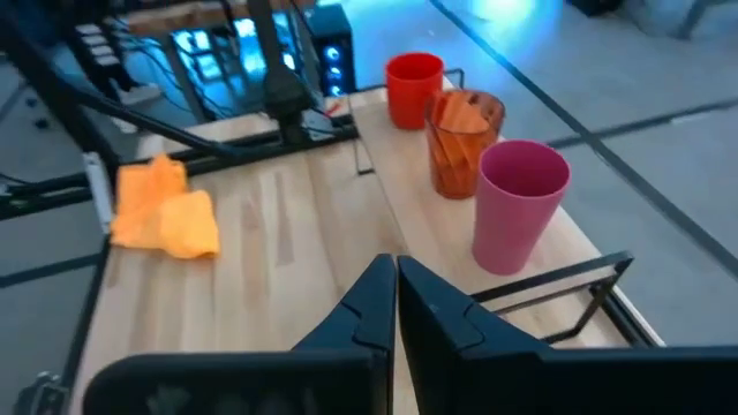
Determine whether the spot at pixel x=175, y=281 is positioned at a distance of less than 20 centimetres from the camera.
No
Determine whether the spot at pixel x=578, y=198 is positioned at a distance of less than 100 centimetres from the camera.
No
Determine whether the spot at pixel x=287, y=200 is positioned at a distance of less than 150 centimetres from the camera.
Yes
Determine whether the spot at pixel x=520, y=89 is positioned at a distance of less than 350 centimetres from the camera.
Yes
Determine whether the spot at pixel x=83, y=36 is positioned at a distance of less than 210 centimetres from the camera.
Yes
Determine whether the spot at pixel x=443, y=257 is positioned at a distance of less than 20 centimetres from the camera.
No
